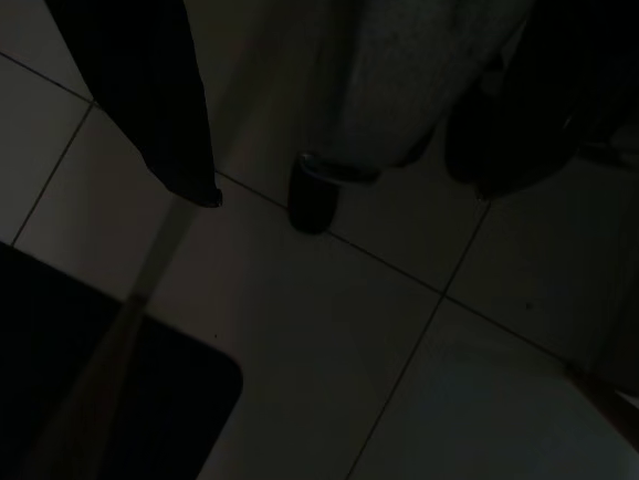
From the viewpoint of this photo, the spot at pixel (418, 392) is 26in away.
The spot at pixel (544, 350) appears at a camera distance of 27in.
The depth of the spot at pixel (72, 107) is 25in.
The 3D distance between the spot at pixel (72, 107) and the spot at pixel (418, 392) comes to 26in.
